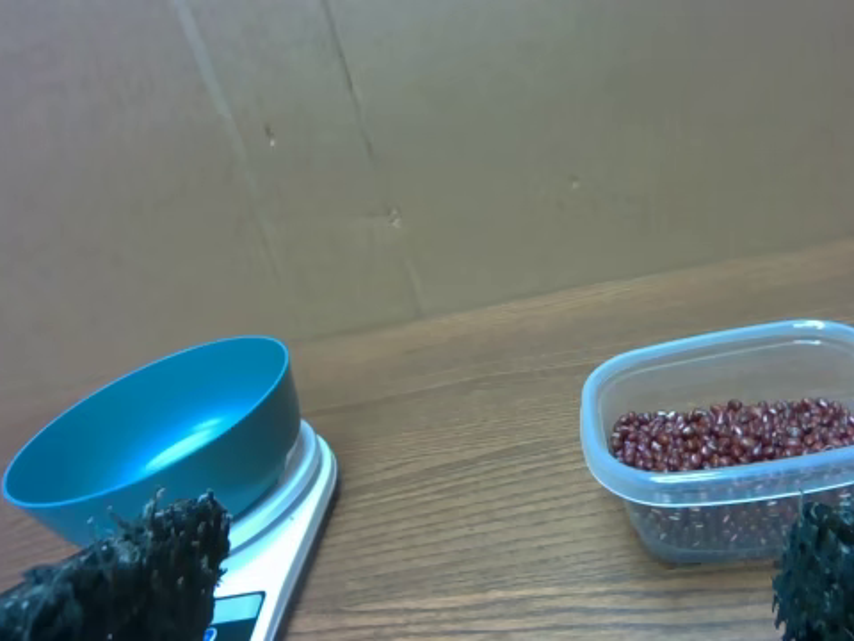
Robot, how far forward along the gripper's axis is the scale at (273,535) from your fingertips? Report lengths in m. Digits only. 0.190
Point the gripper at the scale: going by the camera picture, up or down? down
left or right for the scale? left
